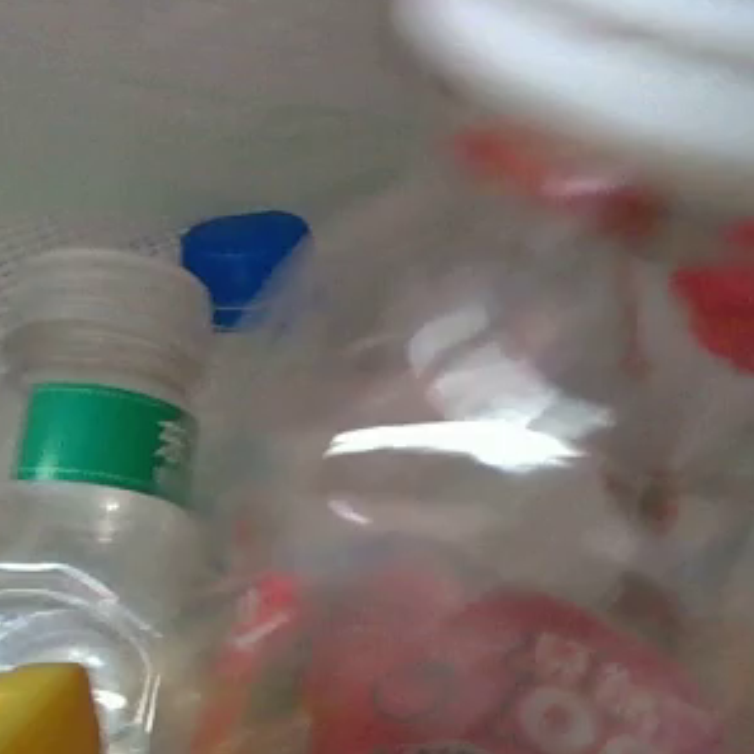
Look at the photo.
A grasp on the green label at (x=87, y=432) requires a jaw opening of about 1.9cm.
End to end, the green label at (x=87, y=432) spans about 3.1cm.
